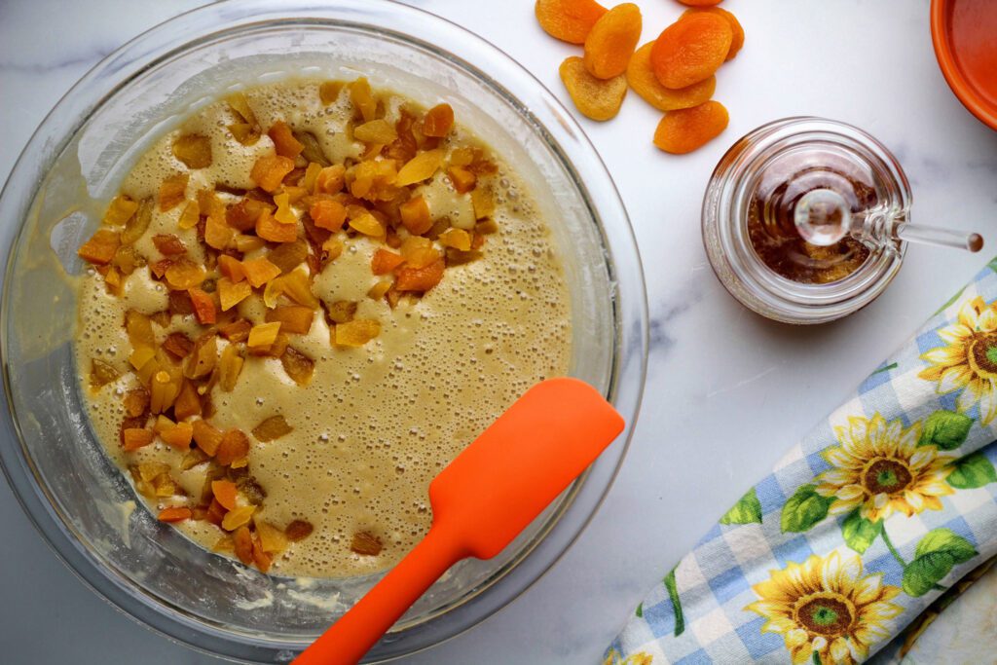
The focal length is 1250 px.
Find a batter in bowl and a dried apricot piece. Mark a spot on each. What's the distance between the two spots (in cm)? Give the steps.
Batter in bowl: at (313, 322), depth ~ 51.8 cm
Dried apricot piece: at (691, 49), depth ~ 53.4 cm
Difference in the image plane ~ 19.8 cm
Depth difference = 53.4 - 51.8 = 1.6 cm
Distance = sqrt(difference in the image plane**2 + depth difference**2) = sqrt(19.8**2 + 1.6**2) = 19.9 cm
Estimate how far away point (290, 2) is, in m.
0.515
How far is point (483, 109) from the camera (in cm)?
52.5
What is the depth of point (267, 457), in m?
0.523
